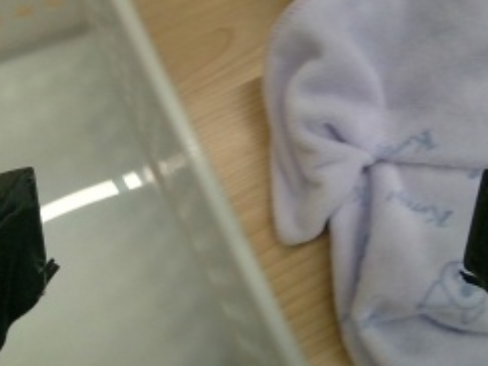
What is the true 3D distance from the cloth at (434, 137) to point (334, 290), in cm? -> About 8 cm.
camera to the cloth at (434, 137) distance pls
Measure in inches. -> About 8 in.
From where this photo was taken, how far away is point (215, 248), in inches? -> About 6 in.
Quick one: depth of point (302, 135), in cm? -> About 19 cm.
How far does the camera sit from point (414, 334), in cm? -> About 20 cm.
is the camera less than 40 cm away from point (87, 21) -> Yep.
